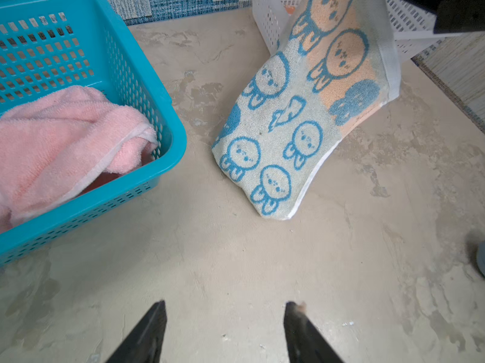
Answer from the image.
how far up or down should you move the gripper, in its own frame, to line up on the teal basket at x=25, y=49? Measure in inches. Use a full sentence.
The up/down offset of the teal basket at x=25, y=49 from the tool axis, in the gripper's own frame, is 4.1 in up.
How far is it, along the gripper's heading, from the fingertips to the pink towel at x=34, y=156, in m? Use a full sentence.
In the gripper's forward direction, the gap from the tips to the pink towel at x=34, y=156 measures 0.124 m.
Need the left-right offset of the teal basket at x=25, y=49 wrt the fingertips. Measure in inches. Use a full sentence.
Centering the tool tip on the teal basket at x=25, y=49 calls for a sideways translation of 9.7 in left.
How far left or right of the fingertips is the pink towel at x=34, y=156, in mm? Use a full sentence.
Lining my fingers up with the pink towel at x=34, y=156 takes a sideways move of 182 mm left.
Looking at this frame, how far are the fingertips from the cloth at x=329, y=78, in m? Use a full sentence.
Distance from the claw tips to the cloth at x=329, y=78 is estimated at 0.219 m.
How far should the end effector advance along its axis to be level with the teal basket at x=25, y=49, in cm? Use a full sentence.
Moving straight along its axis, the tool tip reaches the level of the teal basket at x=25, y=49 after 23.6 cm.
